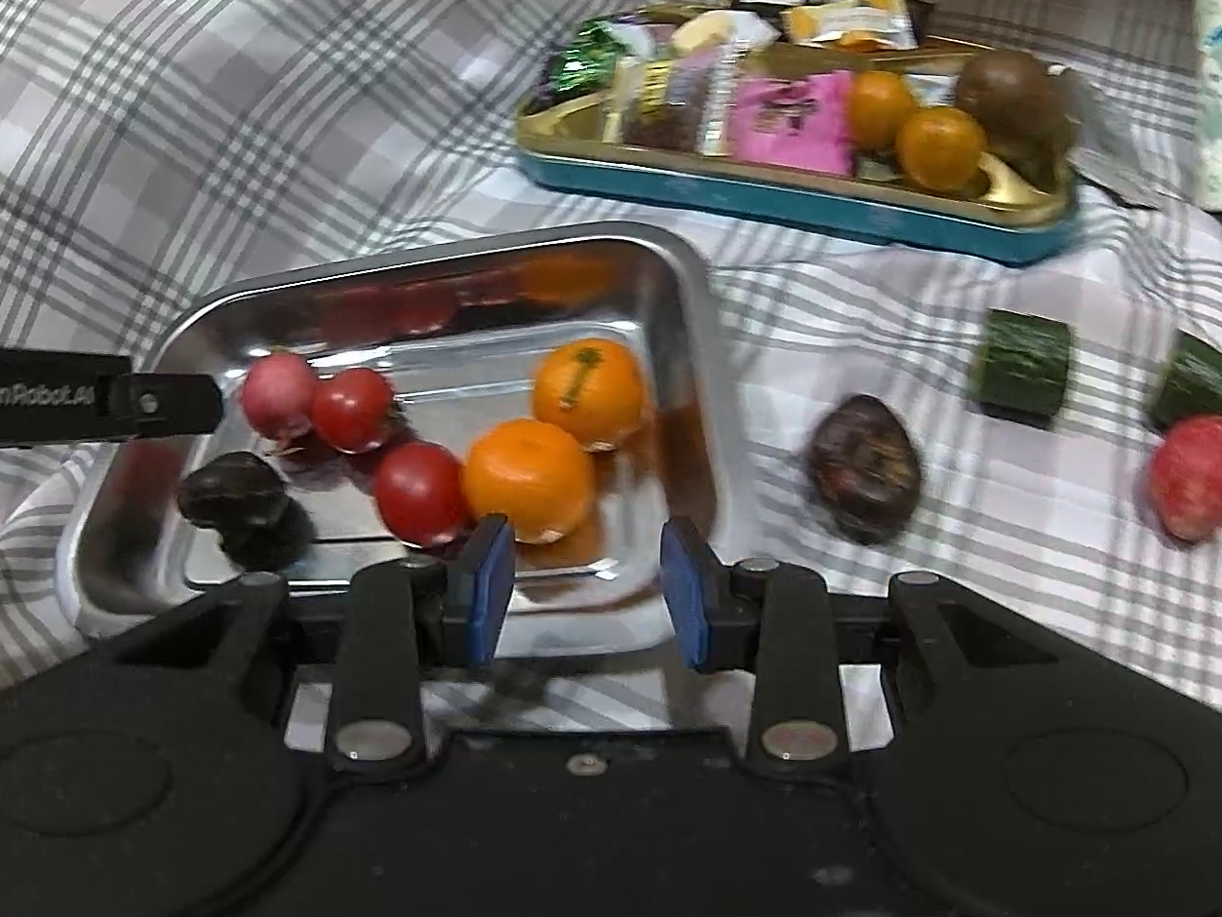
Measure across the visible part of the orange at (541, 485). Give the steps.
True size ≈ 4.2 cm
Edge pixels: (472, 446), (589, 513)
Size in pixels = √((589 − 472)² + (513 − 446)²) = 135 px
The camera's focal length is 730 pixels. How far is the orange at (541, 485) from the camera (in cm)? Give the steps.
Distance from the camera = focal length × true size ÷ size in pixels = 730 × 4.2 ÷ 135 = 22.7 cm
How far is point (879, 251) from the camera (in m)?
0.295
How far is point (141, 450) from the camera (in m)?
0.262
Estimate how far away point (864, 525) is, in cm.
20.6
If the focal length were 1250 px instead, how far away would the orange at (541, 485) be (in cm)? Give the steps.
Distance from the camera = focal length × true size ÷ size in pixels = 1250 × 4.2 ÷ 135 = 38.9 cm
